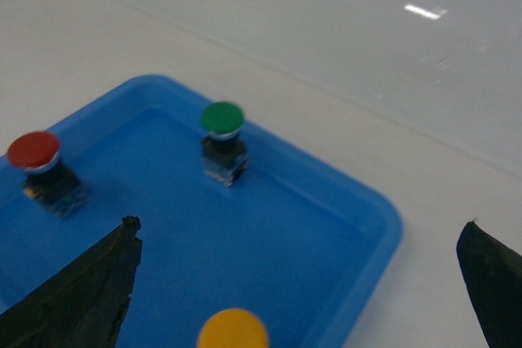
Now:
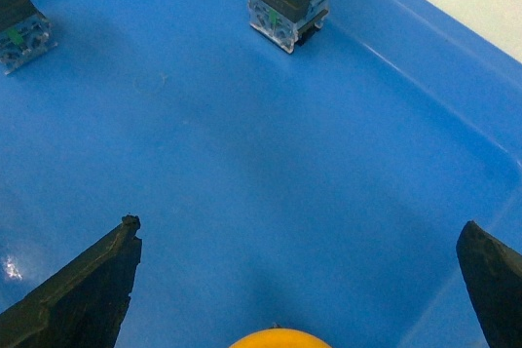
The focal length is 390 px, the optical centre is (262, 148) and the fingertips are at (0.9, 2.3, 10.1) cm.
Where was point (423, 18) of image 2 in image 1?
[298, 156]
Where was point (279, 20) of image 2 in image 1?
[220, 169]
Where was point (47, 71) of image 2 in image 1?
[85, 215]
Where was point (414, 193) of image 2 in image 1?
[307, 254]
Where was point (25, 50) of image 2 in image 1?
[72, 204]
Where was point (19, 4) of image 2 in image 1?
[73, 180]
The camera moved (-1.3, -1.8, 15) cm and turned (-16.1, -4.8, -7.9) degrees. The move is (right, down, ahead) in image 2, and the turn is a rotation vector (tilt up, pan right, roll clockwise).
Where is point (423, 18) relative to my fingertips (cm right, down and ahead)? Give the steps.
Same point in image 1: (298, 156)
Lens distortion: small
Corrected for the turn = (298, 156) rotated by (16.1, 4.8, 7.9) degrees = (339, 51)
Shift in x = 339 − 423 = -84 px
Pixels from centre = 339 − 262 = 77 px
Depth = (focal length × move right − pixels from centre × move ahead) / shift = (390 × (-1.3) − 77 × 15) / (-84) = (-507 − 1155) / (-84) = -1662 / (-84) = 19.8 cm
Right of the camera = (x − centre x) × depth / focal length = (423 − 262) × 19.8 / 390 = 8.2 cm
Down from the camera = (y − centre y) × depth / focal length = (18 − 148) × 19.8 / 390 = -6.6 cm
Offset = (right, down, depth) − fingertips = (8.2, -6.6, 19.8) − (0.9, 2.3, 10.1) = (7.3, -8.9, 9.7) cm
Between the fingers? no
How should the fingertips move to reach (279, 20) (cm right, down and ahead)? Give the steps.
Same point in image 1: (220, 169)
Lens distortion: small
Corrected for the turn = (220, 169) rotated by (16.1, 4.8, 7.9) degrees = (257, 54)
Shift in y = 54 − 20 = 34 px
Pixels from centre = 54 − 148 = -94 px
Depth = (focal length × move down − pixels from centre × move ahead) / shift = (390 × (-1.8) − (-94) × 15) / 34 = (-702 − (-1410)) / 34 = 708 / 34 = 20.8 cm
Right of the camera = (x − centre x) × depth / focal length = (279 − 262) × 20.8 / 390 = 0.9 cm
Down from the camera = (y − centre y) × depth / focal length = (20 − 148) × 20.8 / 390 = -6.8 cm
Offset = (right, down, depth) − fingertips = (0.9, -6.8, 20.8) − (0.9, 2.3, 10.1) = (0.0, -9.1, 10.7) cm
Between the fingers? no
